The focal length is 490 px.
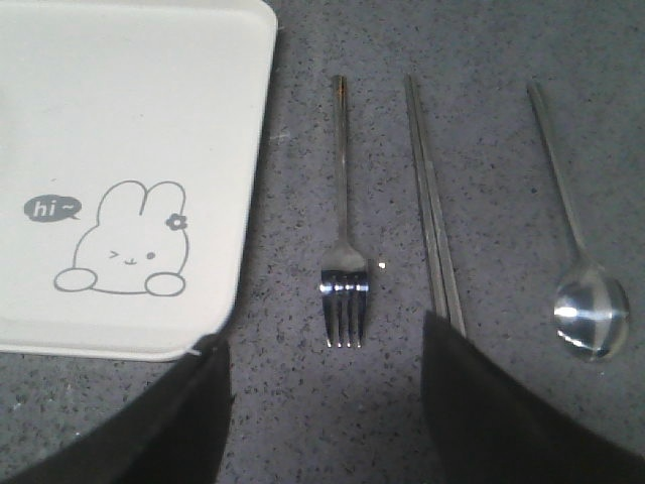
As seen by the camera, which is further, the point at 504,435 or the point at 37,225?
the point at 37,225

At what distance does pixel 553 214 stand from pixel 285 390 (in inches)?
6.98

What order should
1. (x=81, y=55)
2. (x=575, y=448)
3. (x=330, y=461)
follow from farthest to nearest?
1. (x=81, y=55)
2. (x=330, y=461)
3. (x=575, y=448)

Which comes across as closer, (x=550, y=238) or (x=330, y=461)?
(x=330, y=461)

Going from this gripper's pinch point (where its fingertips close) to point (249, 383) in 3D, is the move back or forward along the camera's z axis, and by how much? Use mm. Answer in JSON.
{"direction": "forward", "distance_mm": 119}

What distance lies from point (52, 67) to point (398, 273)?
0.272 meters

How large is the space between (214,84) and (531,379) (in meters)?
0.258

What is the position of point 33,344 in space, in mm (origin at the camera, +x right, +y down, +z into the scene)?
(-137, 55, 240)

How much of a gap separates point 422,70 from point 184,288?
0.216m

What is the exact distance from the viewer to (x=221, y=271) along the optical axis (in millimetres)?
262

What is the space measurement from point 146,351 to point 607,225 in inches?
10.00

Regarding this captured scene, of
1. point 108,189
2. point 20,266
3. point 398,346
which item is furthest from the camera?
point 108,189

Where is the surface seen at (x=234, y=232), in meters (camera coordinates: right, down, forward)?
(-0.047, 0.001, 0.274)

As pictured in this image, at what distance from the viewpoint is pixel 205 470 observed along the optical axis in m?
0.094

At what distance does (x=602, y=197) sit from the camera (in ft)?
0.946

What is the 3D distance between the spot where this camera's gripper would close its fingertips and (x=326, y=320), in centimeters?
13.2

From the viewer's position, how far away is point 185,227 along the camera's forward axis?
27.7cm

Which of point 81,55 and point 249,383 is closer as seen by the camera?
point 249,383

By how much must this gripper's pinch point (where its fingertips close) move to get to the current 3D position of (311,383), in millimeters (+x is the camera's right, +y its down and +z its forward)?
(-7, 41, 119)

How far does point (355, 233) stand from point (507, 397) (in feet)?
0.646

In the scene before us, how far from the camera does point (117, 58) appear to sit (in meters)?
0.345

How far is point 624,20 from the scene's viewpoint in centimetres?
36.8

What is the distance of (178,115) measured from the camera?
1.046ft

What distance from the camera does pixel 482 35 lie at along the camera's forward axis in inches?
14.16

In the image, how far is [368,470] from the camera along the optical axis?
0.217m

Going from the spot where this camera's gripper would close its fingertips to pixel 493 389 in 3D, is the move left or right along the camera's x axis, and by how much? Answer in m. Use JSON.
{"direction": "right", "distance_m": 0.026}

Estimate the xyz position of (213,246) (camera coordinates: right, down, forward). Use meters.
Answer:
(-0.058, 0.009, 0.270)
